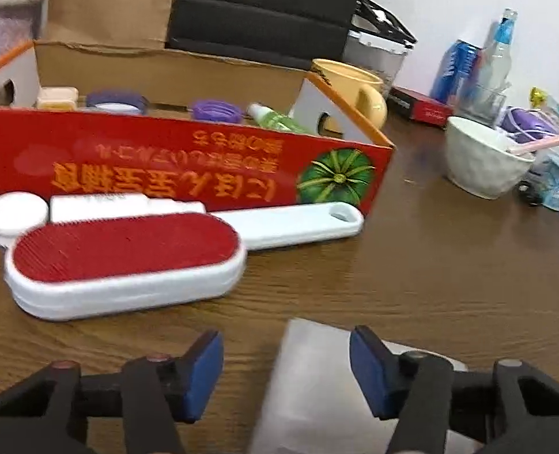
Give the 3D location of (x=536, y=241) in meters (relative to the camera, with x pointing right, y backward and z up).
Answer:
(0.283, -0.414, -0.015)

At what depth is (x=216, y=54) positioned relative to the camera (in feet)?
1.88

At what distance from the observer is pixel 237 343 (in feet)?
0.69

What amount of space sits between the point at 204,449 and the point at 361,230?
0.22m

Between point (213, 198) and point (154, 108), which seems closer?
point (213, 198)

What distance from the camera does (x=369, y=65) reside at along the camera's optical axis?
631 millimetres

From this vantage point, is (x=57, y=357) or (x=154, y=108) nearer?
(x=57, y=357)

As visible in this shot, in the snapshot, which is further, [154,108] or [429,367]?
[154,108]

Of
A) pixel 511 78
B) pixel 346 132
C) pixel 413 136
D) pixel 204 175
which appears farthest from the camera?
pixel 511 78

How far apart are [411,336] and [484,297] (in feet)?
0.31

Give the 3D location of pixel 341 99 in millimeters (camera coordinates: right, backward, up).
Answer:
(59, -396, 121)

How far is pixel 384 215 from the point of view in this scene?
0.37m

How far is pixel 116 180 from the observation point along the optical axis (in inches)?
10.55

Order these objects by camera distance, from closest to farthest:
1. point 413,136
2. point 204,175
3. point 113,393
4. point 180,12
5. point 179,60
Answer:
point 113,393, point 204,175, point 179,60, point 180,12, point 413,136

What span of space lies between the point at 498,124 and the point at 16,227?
2.304 feet

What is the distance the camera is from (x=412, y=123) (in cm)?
67.9

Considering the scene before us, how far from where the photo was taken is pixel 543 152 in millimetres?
538

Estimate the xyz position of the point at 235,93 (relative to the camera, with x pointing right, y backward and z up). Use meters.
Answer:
(-0.050, -0.475, 0.153)

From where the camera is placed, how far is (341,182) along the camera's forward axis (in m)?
0.31

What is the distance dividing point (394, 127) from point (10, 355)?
59.2cm

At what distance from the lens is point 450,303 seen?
281 millimetres

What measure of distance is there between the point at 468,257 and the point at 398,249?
0.07 metres

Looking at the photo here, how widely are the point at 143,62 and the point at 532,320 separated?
1.481 feet
